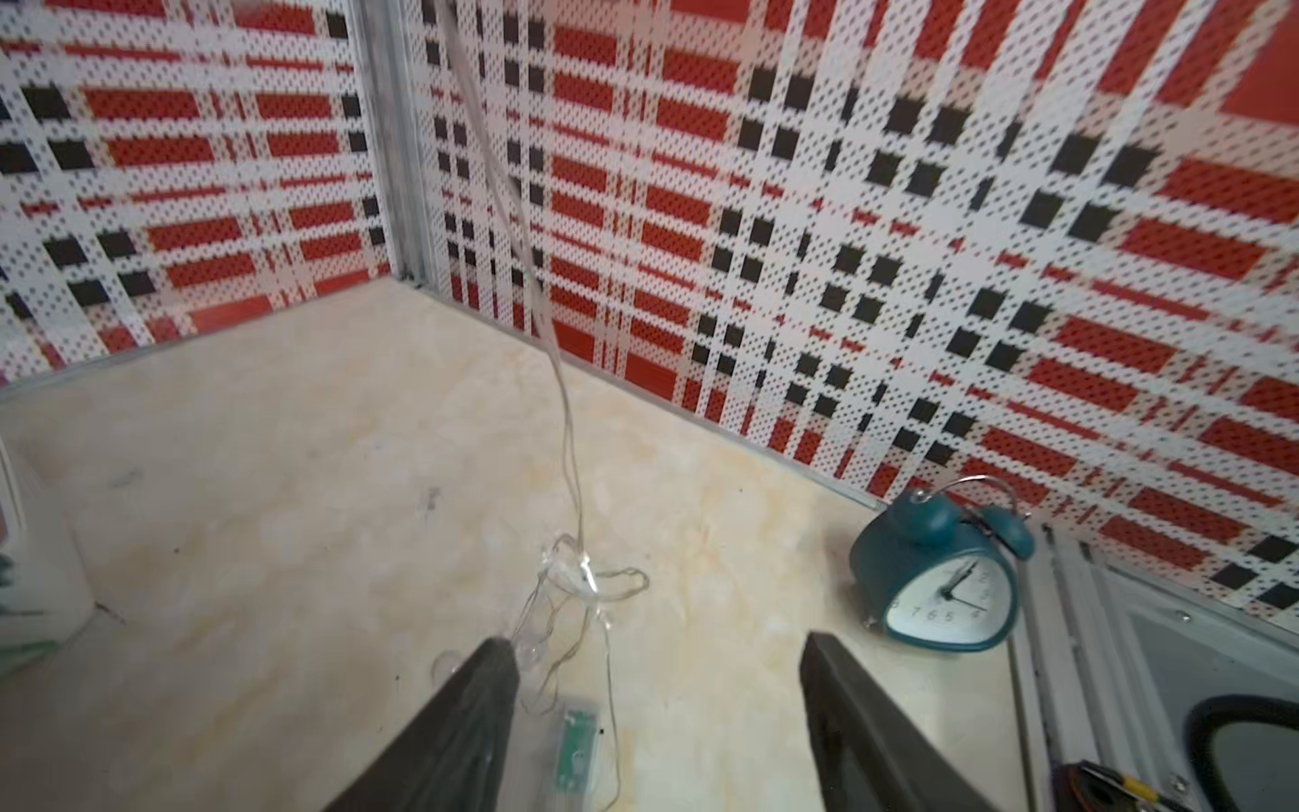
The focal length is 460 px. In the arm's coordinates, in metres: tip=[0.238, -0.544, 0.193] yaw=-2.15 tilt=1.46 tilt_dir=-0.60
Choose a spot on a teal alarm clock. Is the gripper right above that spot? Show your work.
Teal alarm clock: pixel (927, 559)
Going straight down, the gripper lands: below the picture
Error right in the picture ~ 0.178 m
Error up in the picture ~ 0.125 m
Picture right, in the arm's axes = (cos(yaw), sin(yaw)) = (cos(-2.15), sin(-2.15)) = (-0.547, -0.837)
Picture up, in the arm's axes = (-sin(yaw), cos(yaw)) = (0.837, -0.547)
Move = error right * picture right + error up * picture up = 0.178 * (-0.547, -0.837) + 0.125 * (0.837, -0.547) = (0.007, -0.217) m
Goal = tip + move = (0.238, -0.544) + (0.007, -0.217) = (0.245, -0.761) m
Length of the move = sqrt(0.007**2 + (-0.217)**2) = 0.217 m
Lined up (within 0.02 m)? 0.217 >= 0.02, so no
